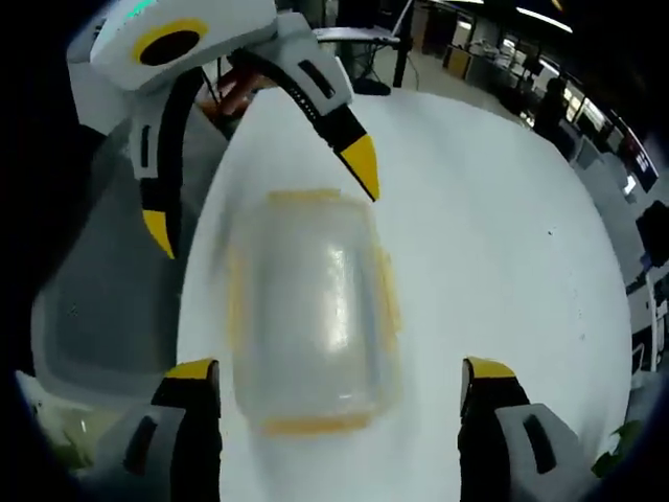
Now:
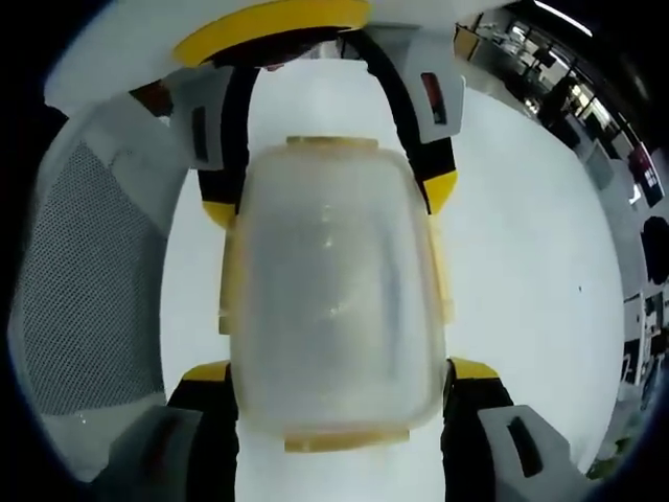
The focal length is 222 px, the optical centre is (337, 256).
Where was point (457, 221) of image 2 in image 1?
[408, 171]
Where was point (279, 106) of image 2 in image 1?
[288, 115]
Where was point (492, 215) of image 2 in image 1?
[440, 170]
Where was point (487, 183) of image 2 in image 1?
[438, 152]
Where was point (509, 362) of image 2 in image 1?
[471, 267]
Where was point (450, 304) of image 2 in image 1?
[402, 215]
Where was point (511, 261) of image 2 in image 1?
[459, 198]
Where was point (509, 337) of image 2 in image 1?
[465, 247]
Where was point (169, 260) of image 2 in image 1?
[211, 195]
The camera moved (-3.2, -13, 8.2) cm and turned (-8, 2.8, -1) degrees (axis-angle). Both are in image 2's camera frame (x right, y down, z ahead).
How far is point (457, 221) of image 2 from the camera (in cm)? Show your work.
Match in image 1: (408, 171)
Lens distortion: too large to triangulate
Estimated depth ≈ 20.6 cm
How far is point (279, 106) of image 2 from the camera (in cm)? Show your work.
Match in image 1: (288, 115)
Lens distortion: too large to triangulate
Estimated depth ≈ 24.3 cm
